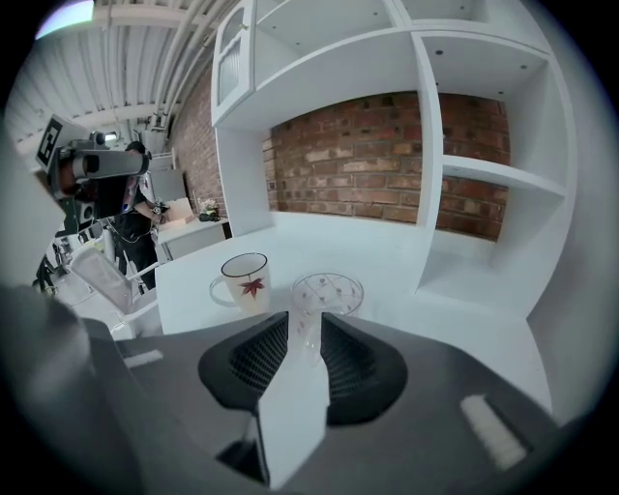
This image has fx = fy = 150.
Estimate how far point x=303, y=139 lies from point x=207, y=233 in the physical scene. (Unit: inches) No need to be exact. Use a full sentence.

Point x=303, y=139 lies at a distance from point x=207, y=233 of about 40 inches.

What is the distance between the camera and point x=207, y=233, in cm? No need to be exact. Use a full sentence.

Point x=207, y=233 appears at a camera distance of 108 centimetres.

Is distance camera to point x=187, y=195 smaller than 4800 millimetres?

Yes

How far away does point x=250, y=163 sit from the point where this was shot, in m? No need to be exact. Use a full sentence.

Point x=250, y=163 appears at a camera distance of 0.65 metres.

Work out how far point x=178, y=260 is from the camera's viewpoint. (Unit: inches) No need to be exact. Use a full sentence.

Relative to the camera, point x=178, y=260 sits at a depth of 19 inches.

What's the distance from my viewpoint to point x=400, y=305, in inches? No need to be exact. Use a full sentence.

From the viewpoint of this photo, point x=400, y=305 is 9 inches away.

